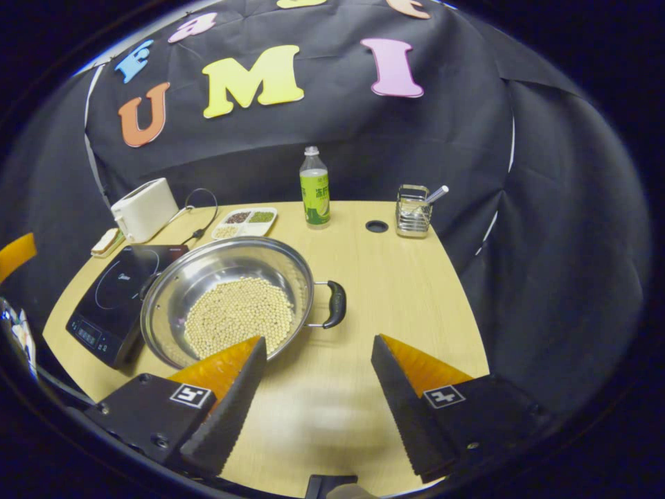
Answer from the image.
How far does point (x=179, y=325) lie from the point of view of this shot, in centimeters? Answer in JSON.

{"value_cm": 27.5}

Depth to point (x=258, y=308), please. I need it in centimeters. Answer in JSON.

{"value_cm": 32.8}

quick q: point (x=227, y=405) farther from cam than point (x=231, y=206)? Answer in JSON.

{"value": false}

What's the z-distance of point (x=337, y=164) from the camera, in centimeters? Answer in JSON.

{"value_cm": 69.6}

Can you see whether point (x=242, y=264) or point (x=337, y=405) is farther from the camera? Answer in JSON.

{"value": "point (x=242, y=264)"}

